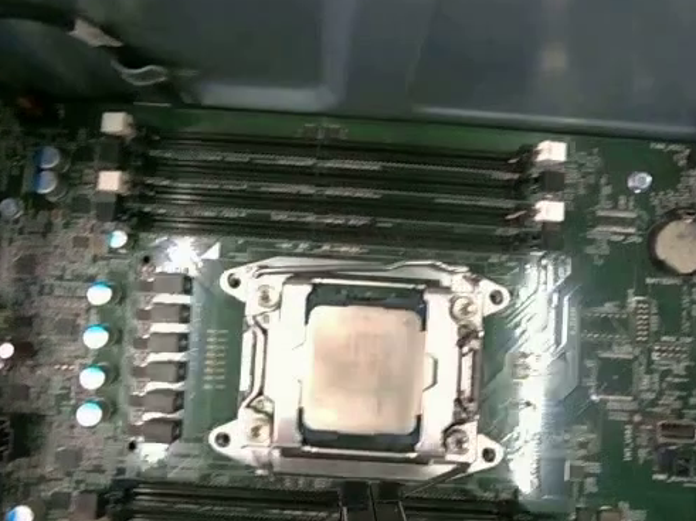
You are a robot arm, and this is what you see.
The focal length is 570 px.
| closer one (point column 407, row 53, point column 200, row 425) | point column 407, row 53 |
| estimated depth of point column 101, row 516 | 17.3 centimeters |
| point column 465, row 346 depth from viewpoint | 19.6 centimeters |
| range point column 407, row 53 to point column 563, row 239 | 8.1 centimeters |
